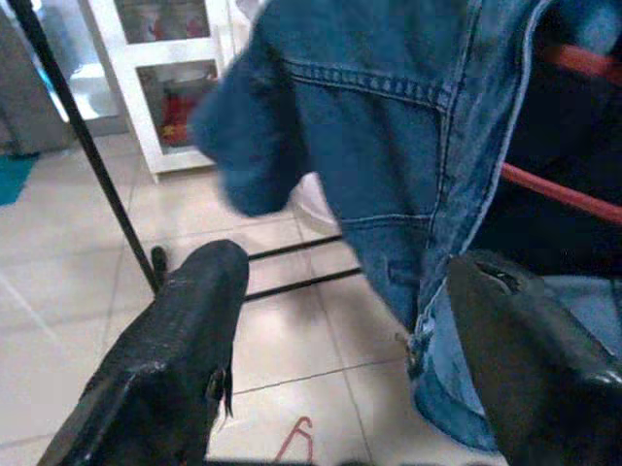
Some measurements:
- How much is the distance from the point at <167, 242> to the point at <466, 45>?
a. 107.3 cm
b. 59.4 cm
c. 32.9 cm
- a
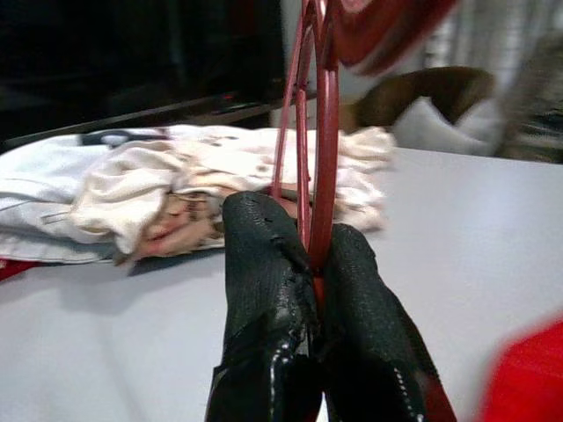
- How much is the distance from the point at <254, 279> to the point at <150, 145>?
a. 37.1 cm
b. 24.0 cm
- a
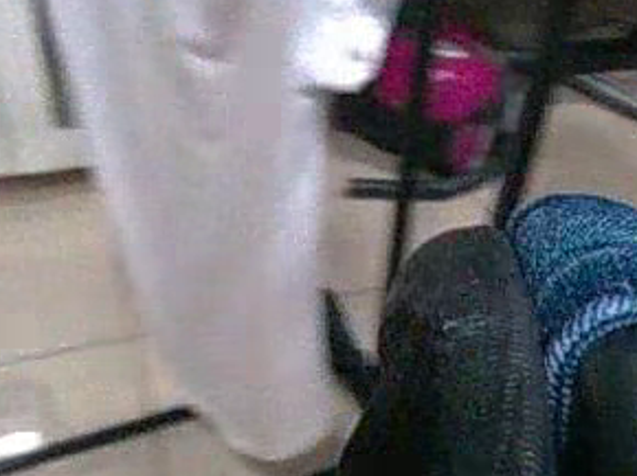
- How much is the distance from the point at <499, 387> to the point at <528, 128>?
a. 234.6 cm
b. 425.6 cm
c. 71.3 cm
d. 129.4 cm
- c
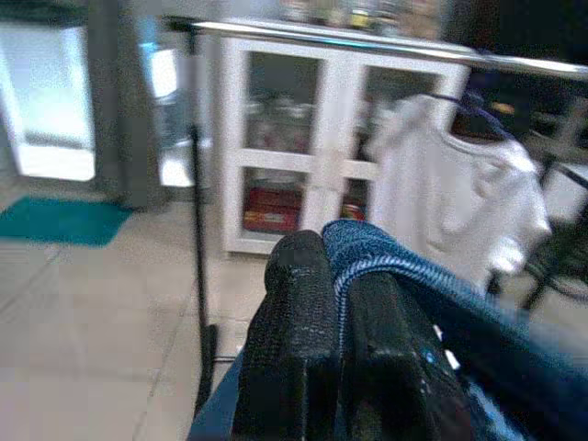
- How much is the distance from the point at <192, 163> to the point at <433, 178>?
a. 45.3 cm
b. 74.6 cm
c. 27.5 cm
d. 123.1 cm
- a
